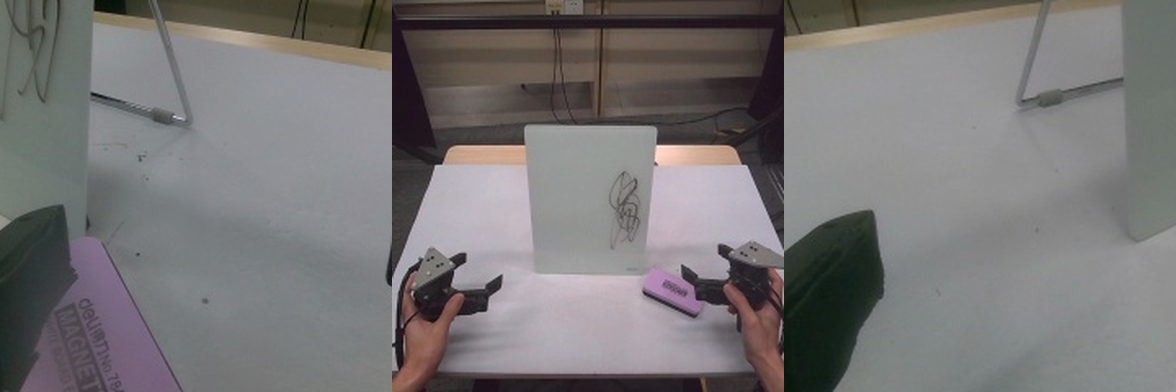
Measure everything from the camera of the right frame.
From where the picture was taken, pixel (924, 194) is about 23.0 centimetres away.
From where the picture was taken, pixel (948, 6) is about 157.2 centimetres away.
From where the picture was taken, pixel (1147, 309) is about 16.7 centimetres away.
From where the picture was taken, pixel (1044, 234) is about 20.3 centimetres away.
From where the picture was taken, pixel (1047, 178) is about 23.8 centimetres away.
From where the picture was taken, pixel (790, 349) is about 6.4 centimetres away.
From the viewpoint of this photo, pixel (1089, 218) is 21.1 centimetres away.
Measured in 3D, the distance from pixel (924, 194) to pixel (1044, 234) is 7.3 centimetres.
